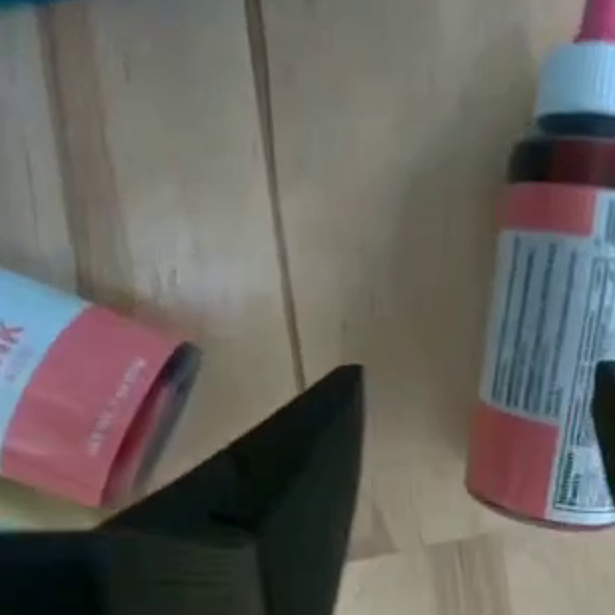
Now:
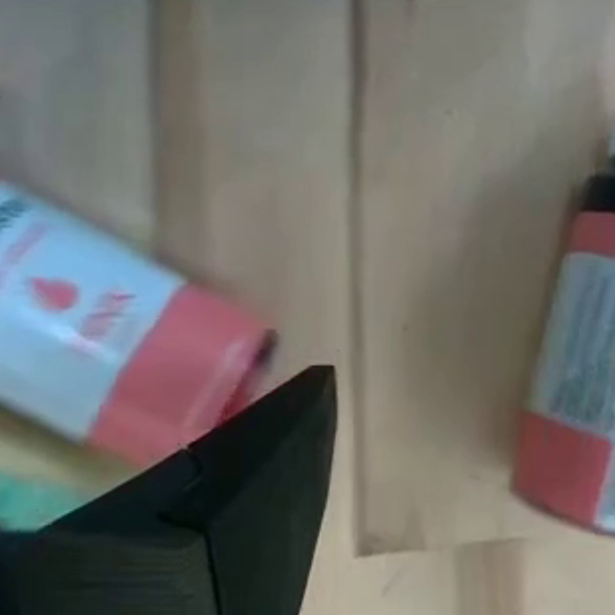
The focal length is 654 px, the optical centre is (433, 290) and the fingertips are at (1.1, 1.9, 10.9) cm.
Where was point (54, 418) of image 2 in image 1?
out of view
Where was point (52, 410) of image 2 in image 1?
out of view
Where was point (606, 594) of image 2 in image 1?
[589, 592]
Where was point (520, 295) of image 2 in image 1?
[464, 278]
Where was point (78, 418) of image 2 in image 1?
out of view
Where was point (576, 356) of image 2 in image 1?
[508, 338]
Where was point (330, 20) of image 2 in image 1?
[228, 19]
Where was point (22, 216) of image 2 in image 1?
out of view
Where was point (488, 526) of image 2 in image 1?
[459, 524]
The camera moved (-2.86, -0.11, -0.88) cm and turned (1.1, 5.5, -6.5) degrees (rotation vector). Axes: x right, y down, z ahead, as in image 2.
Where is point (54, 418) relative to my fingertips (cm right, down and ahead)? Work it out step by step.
In image 1: out of view, so can't triangulate
Estimated depth ≈ 11.0 cm
Right of the camera = (x − centre x) × depth ÷ focal length = (54 − 433) × 11.0 ÷ 654 = -6.4 cm
Down from the camera = (y − centre y) × depth ÷ focal length = (418 − 290) × 11.0 ÷ 654 = 2.2 cm
From the fingertips = (right, down, depth) − fingertips = (-6.4, 2.2, 11.0) − (1.1, 1.9, 10.9) = (-7.5, 0.3, 0.1) cm
Between the fingers? no
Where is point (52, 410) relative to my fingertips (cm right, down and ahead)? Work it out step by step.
In image 1: out of view, so can't triangulate
Estimated depth ≈ 10.9 cm
Right of the camera = (x − centre x) × depth ÷ focal length = (52 − 433) × 10.9 ÷ 654 = -6.4 cm
Down from the camera = (y − centre y) × depth ÷ focal length = (410 − 290) × 10.9 ÷ 654 = 2.0 cm
From the fingertips = (right, down, depth) − fingertips = (-6.4, 2.0, 10.9) − (1.1, 1.9, 10.9) = (-7.5, 0.1, 0.0) cm
Between the fingers? no
